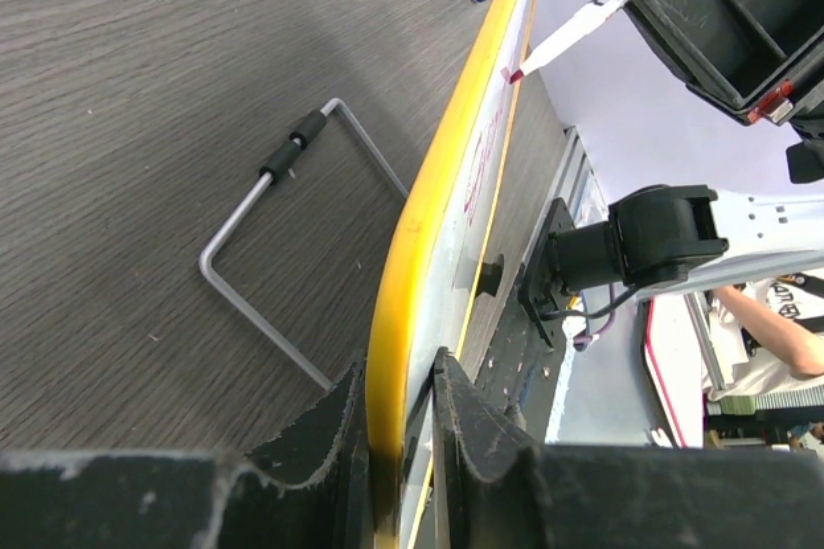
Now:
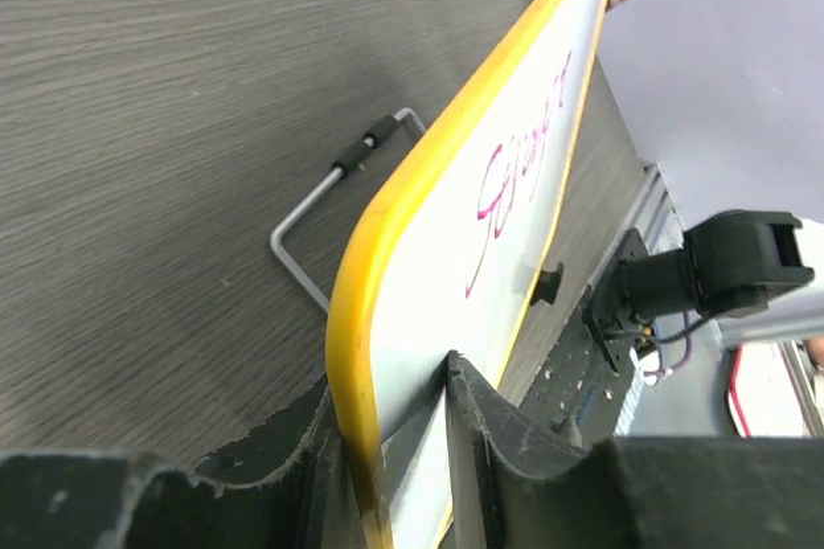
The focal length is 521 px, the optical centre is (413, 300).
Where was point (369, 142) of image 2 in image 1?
[298, 142]
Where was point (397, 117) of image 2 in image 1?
[325, 110]
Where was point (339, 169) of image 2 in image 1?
[267, 176]
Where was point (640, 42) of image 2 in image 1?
[560, 2]
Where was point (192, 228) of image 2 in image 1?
[107, 281]
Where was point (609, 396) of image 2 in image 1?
[546, 373]
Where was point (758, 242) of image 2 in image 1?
[677, 218]
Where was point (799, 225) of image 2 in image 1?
[714, 196]
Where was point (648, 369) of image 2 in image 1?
[576, 333]
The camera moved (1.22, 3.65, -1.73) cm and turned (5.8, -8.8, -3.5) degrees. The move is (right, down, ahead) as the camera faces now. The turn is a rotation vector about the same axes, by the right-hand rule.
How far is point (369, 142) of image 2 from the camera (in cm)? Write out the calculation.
In image 1: (298, 142)
Lens distortion: small
Without the rotation = (298, 142) rotated by (-5.8, 8.8, 3.5) degrees = (389, 197)
Disparity in y = 197 - 142 = 55 px
Pixels from centre = 197 - 300 = -103 px
Depth = (focal length * move down - pixels from centre * move ahead) / disparity = (521 * 3.65 - (-103) * (-1.73)) / 55 = (1901.65 - 178.19) / 55 = 1723.46 / 55 = 31.3 cm
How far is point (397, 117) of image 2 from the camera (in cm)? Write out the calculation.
In image 1: (325, 110)
Lens distortion: small
Without the rotation = (325, 110) rotated by (-5.8, 8.8, 3.5) degrees = (417, 167)
Disparity in y = 167 - 117 = 50 px
Pixels from centre = 167 - 300 = -133 px
Depth = (focal length * move down - pixels from centre * move ahead) / disparity = (521 * 3.65 - (-133) * (-1.73)) / 50 = (1901.65 - 230.09) / 50 = 1671.56 / 50 = 33.4 cm
